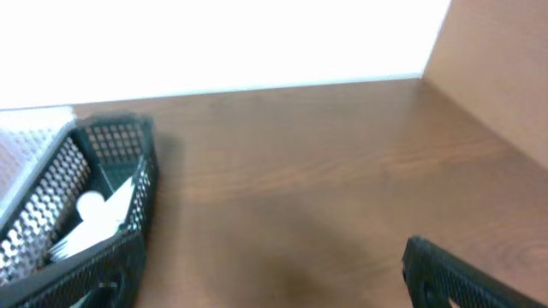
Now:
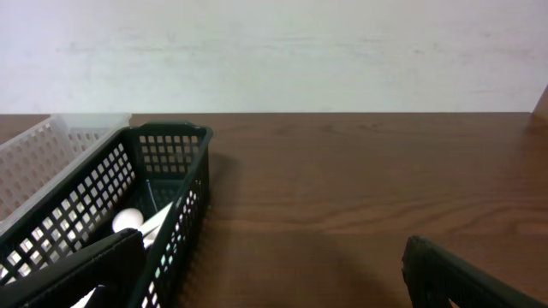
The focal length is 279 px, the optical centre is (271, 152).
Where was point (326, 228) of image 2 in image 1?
[255, 186]
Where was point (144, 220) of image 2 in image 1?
[105, 199]
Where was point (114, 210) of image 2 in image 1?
[73, 195]
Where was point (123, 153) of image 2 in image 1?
[72, 145]
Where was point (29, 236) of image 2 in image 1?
[12, 227]
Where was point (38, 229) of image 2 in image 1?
[17, 221]
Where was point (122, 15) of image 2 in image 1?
out of view
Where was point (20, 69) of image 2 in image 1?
out of view
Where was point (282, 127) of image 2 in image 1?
[217, 101]
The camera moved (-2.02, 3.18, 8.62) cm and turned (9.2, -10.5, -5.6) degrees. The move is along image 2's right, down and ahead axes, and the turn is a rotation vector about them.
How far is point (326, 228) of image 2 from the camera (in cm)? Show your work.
Match in image 1: (255, 186)
Lens distortion: small
Without the rotation = (255, 186) rotated by (-9.2, 10.5, 5.6) degrees = (301, 234)
Disparity in x = 301 - 326 = -25 px
Pixels from centre = 301 - 271 = 30 px
Depth = (focal length · move right - pixels from centre · move ahead) / disparity = (279 · (-2.02) - 30 · 8.62) / (-25) = (-563.58 - 258.6) / (-25) = -822.18 / (-25) = 32.9 cm
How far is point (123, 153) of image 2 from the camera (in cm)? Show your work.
Match in image 1: (72, 145)
Lens distortion: small
Without the rotation = (72, 145) rotated by (-9.2, 10.5, 5.6) degrees = (140, 173)
Disparity in y = 173 - 153 = 20 px
Pixels from centre = 173 - 152 = 21 px
Depth = (focal length · move down - pixels from centre · move ahead) / disparity = (279 · 3.18 - 21 · 8.62) / 20 = (887.22 - 181.02) / 20 = 706.2 / 20 = 35.3 cm
